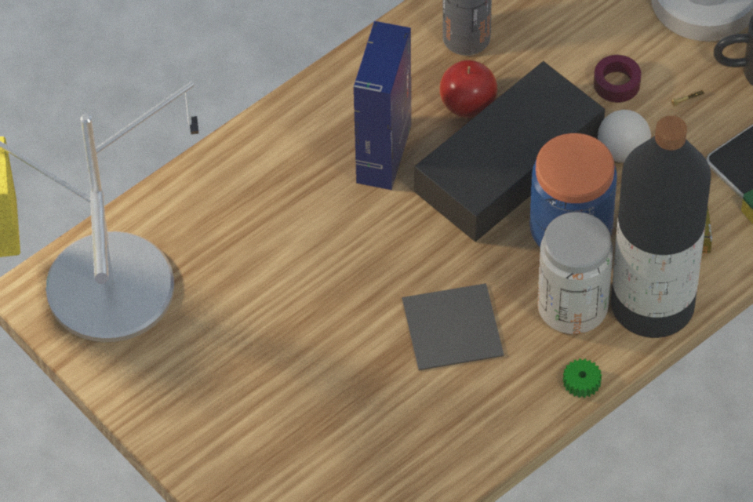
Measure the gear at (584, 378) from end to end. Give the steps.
Actual span ≈ 3.9 cm
Endpoints: (563, 378), (601, 378)
Apparent span = 601 - 563 = 38 px
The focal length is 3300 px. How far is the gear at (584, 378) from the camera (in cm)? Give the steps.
Distance = focal length * actual span / apparent span = 3300 * 3.9 / 38 = 338.7 cm
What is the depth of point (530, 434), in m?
3.369
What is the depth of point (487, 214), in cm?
347.9
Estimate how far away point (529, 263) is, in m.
3.486
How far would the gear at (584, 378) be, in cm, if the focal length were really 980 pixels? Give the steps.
Distance = focal length * actual span / apparent span = 980 * 3.9 / 38 = 100.6 cm
